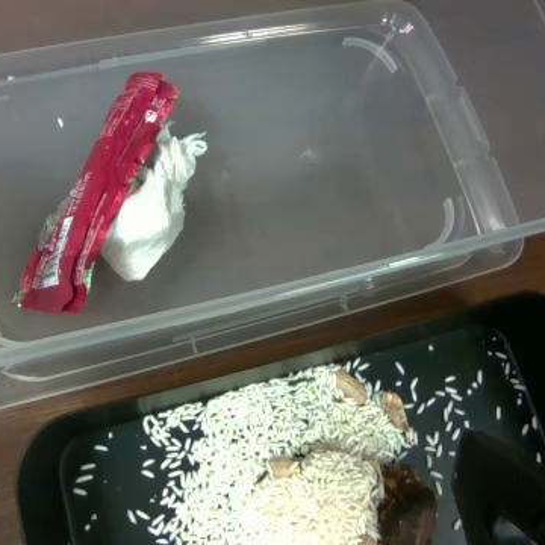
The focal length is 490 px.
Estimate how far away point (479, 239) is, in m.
0.177
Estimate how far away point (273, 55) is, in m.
0.306
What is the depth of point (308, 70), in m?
0.307
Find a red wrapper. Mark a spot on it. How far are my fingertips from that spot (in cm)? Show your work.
Where the fingertips would meet: at (215, 451), depth ~ 9.5 cm
Red wrapper: at (55, 285), depth ~ 21.0 cm
Forward = object depth - fingertip depth = 21.0 - 9.5 = 11.5 cm
Right of the fingertips ~ -6.9 cm
Down from the fingertips ~ -2.9 cm
Straight-line distance = sqrt(forward**2 + right**2 + down**2) = sqrt(11.5**2 + (-6.9)**2 + (-2.9)**2) = 13.7 cm
